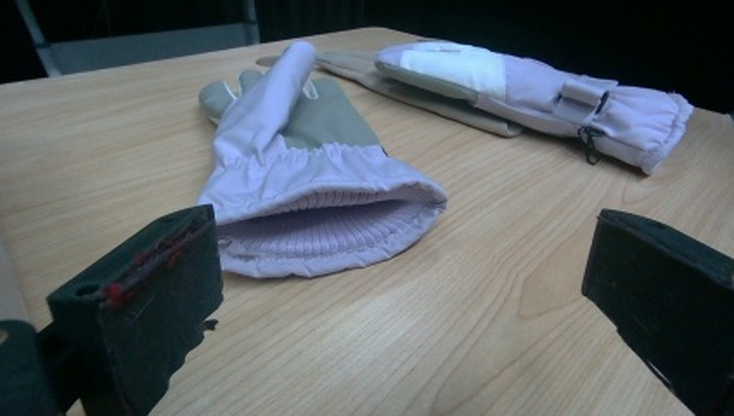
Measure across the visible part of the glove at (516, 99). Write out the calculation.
Real size ≈ 22.8 cm
Edges: (377, 67), (679, 138)
Size in the image = sqrt((679 - 377)^2 + (138 - 67)^2) = 310 px
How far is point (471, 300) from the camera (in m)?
0.164
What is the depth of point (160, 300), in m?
0.065
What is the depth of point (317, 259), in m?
0.172
